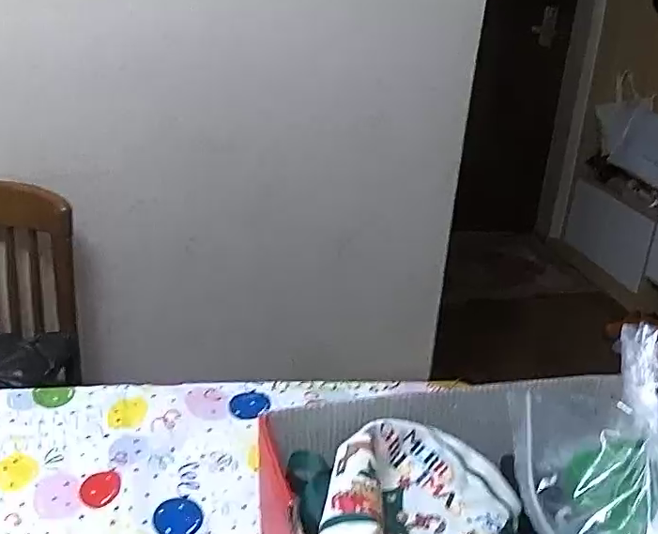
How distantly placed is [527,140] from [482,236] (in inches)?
18.46

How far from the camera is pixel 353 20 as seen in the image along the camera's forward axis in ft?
3.794

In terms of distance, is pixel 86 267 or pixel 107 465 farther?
pixel 86 267

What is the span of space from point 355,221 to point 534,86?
1894 mm

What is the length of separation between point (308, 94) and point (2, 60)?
1.741 ft

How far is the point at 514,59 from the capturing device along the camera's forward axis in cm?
280.1

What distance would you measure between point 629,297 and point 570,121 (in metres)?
0.828

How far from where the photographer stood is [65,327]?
1125 mm

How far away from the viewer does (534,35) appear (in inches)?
109.13

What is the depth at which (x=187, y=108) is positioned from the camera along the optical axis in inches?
45.48

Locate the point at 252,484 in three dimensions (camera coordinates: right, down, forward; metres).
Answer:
(-0.059, 0.157, 0.499)

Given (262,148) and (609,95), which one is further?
(609,95)

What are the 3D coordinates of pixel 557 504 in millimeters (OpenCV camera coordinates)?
(123, 129, 352)

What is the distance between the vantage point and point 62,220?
1055mm

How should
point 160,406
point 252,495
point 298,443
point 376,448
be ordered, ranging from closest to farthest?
1. point 376,448
2. point 298,443
3. point 252,495
4. point 160,406

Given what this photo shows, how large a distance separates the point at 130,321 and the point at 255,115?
0.432 metres

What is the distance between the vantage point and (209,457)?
524mm

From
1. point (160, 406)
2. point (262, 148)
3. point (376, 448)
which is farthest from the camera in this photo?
point (262, 148)

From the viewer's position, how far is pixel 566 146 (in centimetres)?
289.1

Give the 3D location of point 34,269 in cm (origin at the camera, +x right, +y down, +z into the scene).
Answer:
(-50.2, -1.2, 112.3)

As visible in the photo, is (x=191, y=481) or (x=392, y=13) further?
(x=392, y=13)

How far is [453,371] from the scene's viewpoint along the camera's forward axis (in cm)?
204.3

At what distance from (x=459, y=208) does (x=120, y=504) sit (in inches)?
104.68
